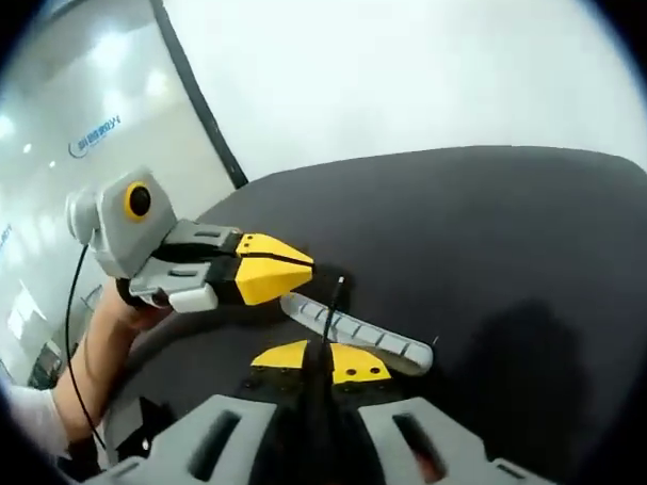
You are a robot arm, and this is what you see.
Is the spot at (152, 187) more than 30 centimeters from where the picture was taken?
no

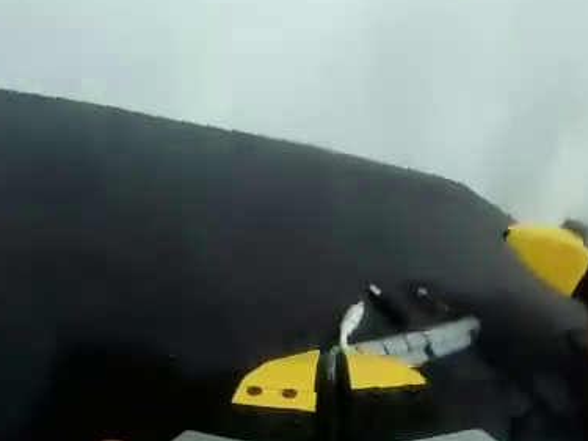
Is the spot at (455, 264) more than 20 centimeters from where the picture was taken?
yes

